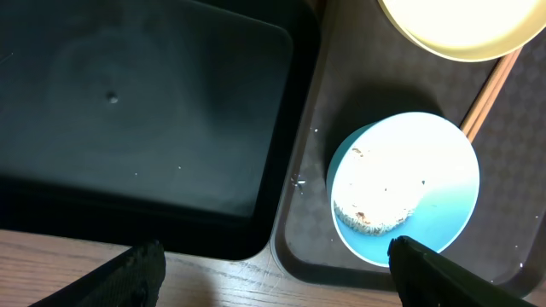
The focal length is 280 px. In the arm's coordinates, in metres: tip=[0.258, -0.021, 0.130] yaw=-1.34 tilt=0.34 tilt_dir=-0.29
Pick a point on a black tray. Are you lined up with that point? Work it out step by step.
Black tray: at (154, 88)
Spot straight below the gripper: (244, 167)
Gap right in the image ~ -0.067 m
Gap up in the image ~ 0.063 m
Image right, in the arm's axes = (cos(yaw), sin(yaw)) = (cos(-1.34), sin(-1.34)) = (0.229, -0.973)
Image up, in the arm's axes = (-sin(yaw), cos(yaw)) = (0.973, 0.229)
Move = gap right * image right + gap up * image up = -0.067 * (0.229, -0.973) + 0.063 * (0.973, 0.229) = (0.046, 0.080) m
Target = tip + move = (0.258, -0.021) + (0.046, 0.080) = (0.304, 0.059) m
Distance to move = sqrt(0.046**2 + 0.080**2) = 0.092 m
Lined up (within 0.02 m)? 0.092 >= 0.02, so no
